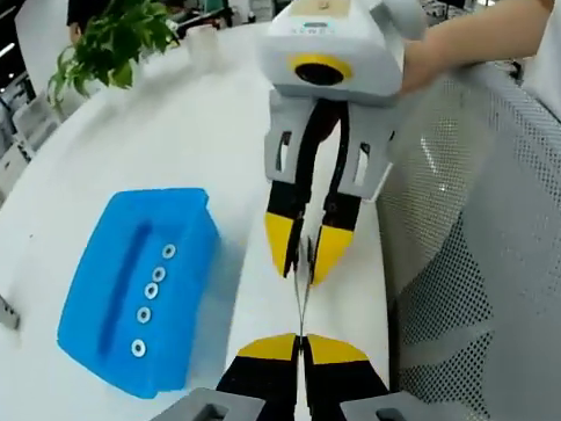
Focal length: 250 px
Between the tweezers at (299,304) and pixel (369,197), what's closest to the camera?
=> pixel (369,197)
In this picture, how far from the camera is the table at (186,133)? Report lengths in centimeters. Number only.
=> 36.8
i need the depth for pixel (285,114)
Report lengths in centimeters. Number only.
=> 14.9
